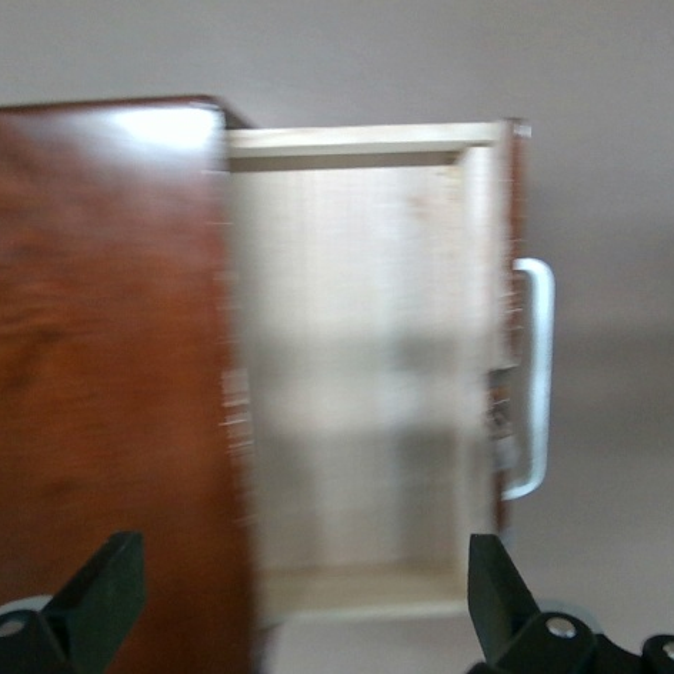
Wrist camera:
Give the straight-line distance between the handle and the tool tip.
~10.2 inches
